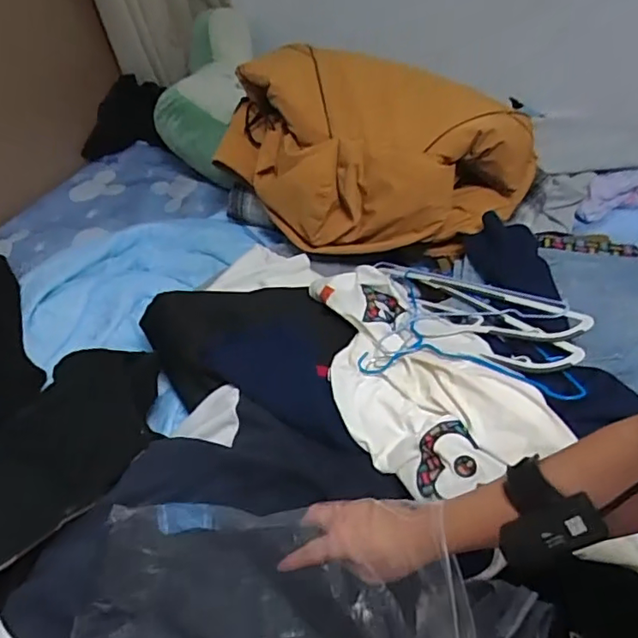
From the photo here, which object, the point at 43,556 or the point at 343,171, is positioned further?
the point at 343,171

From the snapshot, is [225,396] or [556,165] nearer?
[225,396]

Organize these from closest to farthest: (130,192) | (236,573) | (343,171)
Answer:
(236,573)
(343,171)
(130,192)

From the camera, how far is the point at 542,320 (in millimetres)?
794

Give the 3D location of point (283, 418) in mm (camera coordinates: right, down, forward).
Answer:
(-50, 138, 794)

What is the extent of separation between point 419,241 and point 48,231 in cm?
84.5

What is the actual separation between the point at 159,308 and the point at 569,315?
629 millimetres

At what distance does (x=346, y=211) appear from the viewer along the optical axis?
3.419 feet

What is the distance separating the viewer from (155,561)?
1.852ft

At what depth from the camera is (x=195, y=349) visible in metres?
0.869

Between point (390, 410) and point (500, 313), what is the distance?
221 millimetres

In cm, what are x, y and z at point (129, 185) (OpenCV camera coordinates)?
(-49.0, -34.6, 147.7)

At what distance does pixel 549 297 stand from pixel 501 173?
31.7 cm

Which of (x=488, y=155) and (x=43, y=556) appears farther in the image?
(x=488, y=155)

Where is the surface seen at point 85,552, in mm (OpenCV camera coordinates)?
(-270, 270, 658)

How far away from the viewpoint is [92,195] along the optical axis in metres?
1.416

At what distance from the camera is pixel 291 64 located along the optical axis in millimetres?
1113

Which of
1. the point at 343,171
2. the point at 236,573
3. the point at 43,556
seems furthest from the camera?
the point at 343,171

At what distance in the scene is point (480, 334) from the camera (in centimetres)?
81.9

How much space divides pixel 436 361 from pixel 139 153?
3.822 feet

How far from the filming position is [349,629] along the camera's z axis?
51.4 cm

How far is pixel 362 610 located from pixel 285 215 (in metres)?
0.735

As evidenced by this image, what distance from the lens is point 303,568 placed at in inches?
21.93
